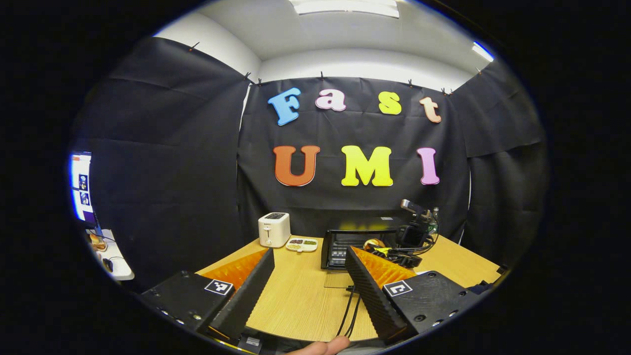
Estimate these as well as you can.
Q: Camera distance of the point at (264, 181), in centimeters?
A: Around 99.2 cm.
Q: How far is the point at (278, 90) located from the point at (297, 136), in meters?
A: Around 0.522 m.
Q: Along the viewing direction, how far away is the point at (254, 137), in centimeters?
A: Close to 101.5 cm.
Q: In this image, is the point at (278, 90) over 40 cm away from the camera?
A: Yes
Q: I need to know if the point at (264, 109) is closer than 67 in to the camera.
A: Yes
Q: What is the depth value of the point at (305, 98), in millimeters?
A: 1052 mm or so.
